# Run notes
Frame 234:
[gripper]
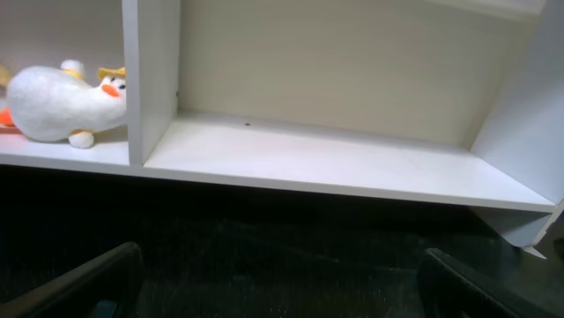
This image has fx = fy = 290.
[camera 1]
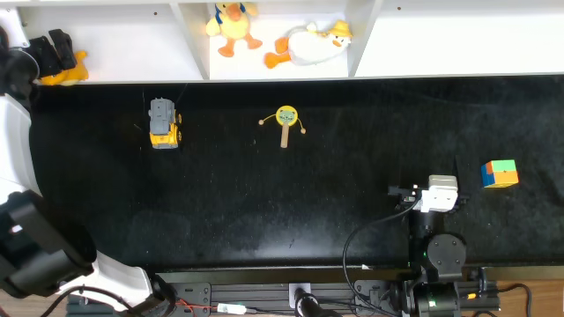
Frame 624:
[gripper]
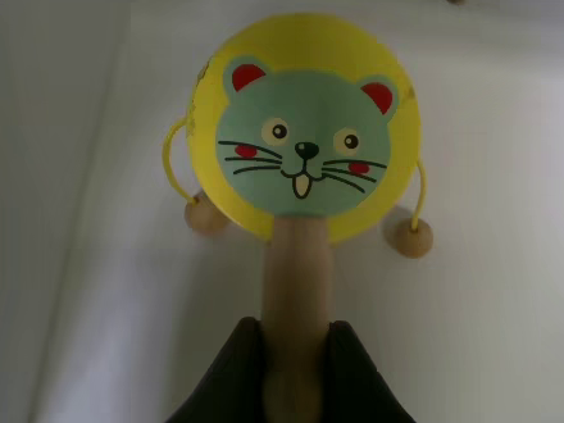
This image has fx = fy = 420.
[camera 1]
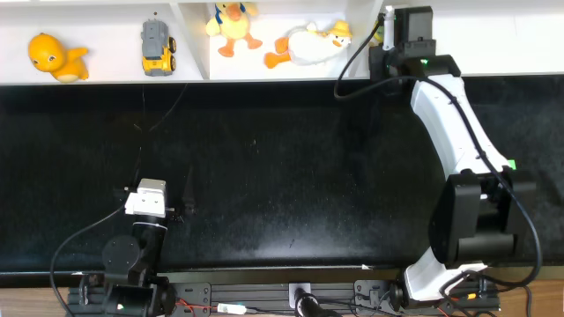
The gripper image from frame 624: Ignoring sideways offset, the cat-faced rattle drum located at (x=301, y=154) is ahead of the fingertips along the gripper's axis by 15 mm.
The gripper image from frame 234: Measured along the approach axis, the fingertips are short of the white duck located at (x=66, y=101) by 210 mm.
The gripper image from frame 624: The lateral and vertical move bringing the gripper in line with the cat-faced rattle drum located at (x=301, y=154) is 1 mm right and 38 mm up.
